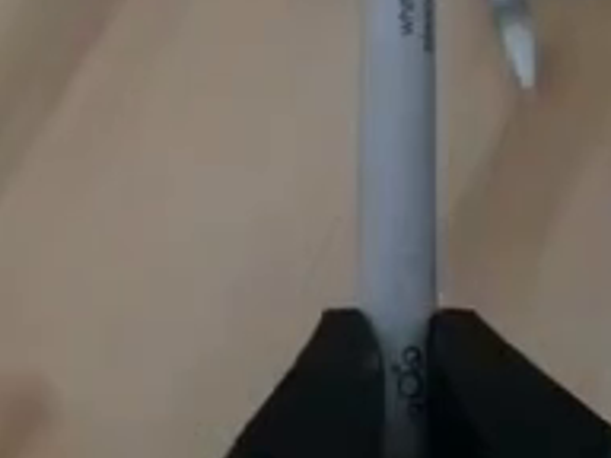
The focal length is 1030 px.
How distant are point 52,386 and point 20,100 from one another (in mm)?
80

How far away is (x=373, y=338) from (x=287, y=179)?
17.0cm

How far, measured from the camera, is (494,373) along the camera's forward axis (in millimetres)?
89

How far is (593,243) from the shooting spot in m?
0.252

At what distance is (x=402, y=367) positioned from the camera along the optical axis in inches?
3.81

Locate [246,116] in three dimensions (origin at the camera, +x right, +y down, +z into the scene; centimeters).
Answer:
(-1.6, -3.0, 27.3)

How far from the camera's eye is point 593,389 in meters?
0.243

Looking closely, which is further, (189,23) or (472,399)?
(189,23)

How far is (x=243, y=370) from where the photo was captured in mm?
254

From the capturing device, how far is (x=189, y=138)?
27.3 centimetres

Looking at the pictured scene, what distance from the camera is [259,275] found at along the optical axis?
26.0cm

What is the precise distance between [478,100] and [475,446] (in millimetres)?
198

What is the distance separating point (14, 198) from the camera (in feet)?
0.900

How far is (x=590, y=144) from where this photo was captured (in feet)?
0.850

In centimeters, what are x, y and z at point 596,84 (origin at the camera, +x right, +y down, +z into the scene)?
(7.5, -3.7, 26.4)

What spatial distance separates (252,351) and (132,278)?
0.037 metres

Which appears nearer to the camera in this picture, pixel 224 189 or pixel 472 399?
pixel 472 399

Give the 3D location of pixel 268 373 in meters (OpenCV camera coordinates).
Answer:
(-0.009, 0.035, 0.253)

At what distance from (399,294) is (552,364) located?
153 millimetres

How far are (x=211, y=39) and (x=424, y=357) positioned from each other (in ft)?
0.648
